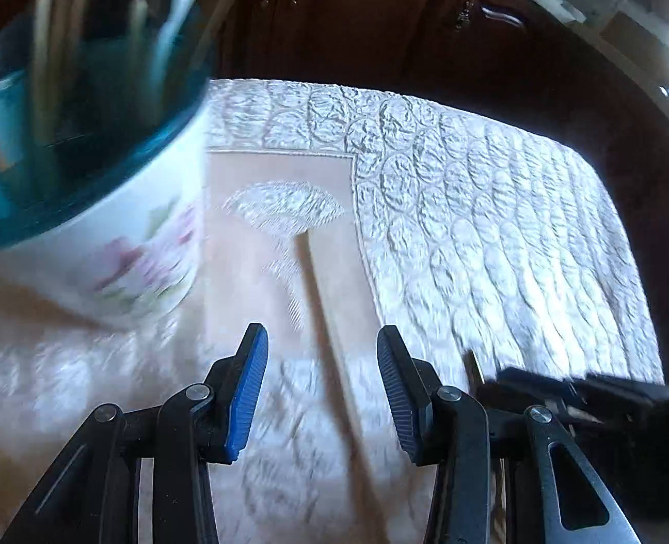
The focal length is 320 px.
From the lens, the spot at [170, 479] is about 4.8 cm away.
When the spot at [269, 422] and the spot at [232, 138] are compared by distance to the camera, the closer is the spot at [269, 422].
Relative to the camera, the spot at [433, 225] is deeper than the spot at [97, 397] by 9.7 cm.
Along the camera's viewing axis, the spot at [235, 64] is 51.5 cm out.
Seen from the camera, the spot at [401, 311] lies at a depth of 18.1 cm.
